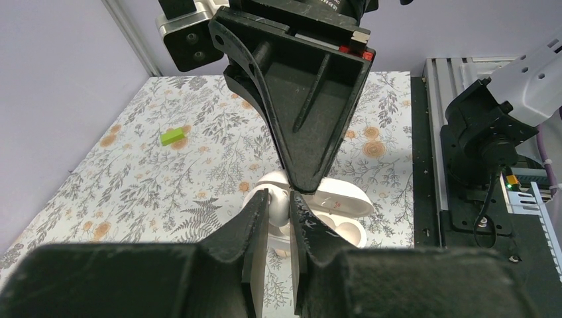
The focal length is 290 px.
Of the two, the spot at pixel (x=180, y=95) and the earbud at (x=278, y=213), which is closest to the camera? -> earbud at (x=278, y=213)
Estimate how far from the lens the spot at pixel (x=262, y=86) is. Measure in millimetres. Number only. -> 163
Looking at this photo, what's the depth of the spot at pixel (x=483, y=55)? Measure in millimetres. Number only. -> 606
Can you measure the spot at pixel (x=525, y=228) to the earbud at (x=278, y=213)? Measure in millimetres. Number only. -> 400
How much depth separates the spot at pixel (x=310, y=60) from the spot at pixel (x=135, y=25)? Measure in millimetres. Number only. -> 574
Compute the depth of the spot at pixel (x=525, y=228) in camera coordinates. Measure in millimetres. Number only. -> 371
